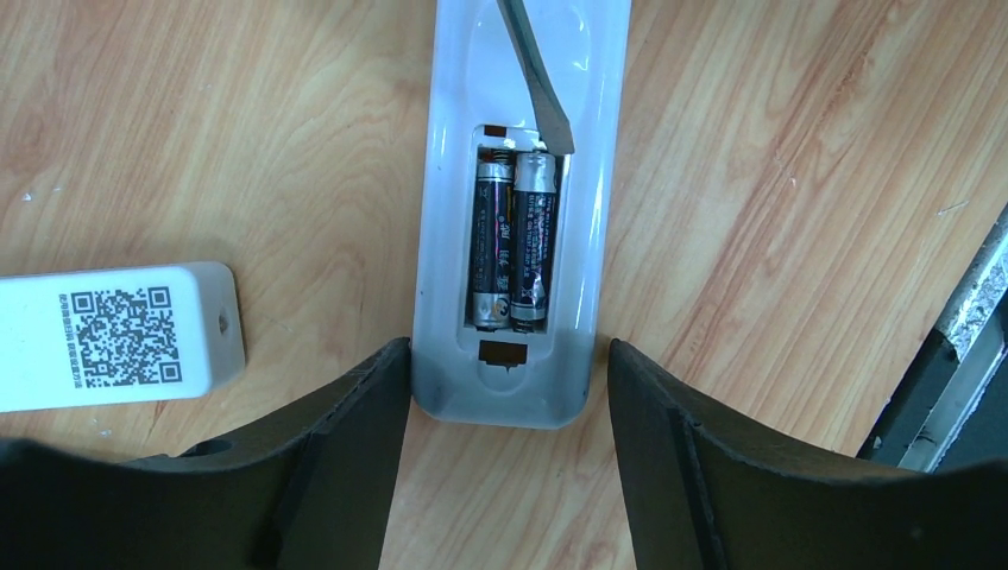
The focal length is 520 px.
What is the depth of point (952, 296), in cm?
15.2
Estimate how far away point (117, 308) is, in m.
0.130
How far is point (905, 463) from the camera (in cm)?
15.7
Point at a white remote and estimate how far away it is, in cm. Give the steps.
Position in the image: (117, 335)
Edge pixels: (113, 270), (123, 401)
Apparent size = sqrt((123 - 113)^2 + (401 - 270)^2) = 131 px
Actual size: about 3.5 cm
Distance = focal length * actual size / apparent size = 520 * 3.5 / 131 = 13.9 cm
